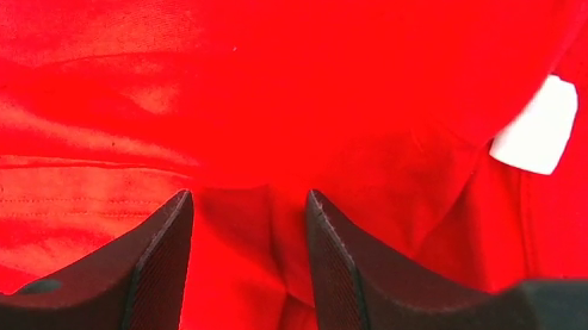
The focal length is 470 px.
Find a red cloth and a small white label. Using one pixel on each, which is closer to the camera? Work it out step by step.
Red cloth: pixel (110, 31), depth ≈ 17.6 cm
Small white label: pixel (531, 144), depth ≈ 12.7 cm
Depths: 12.7 < 17.6
Closer to the camera: small white label
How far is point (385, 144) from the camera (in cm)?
14.8
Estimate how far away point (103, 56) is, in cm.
17.9
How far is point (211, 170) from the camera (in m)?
0.169
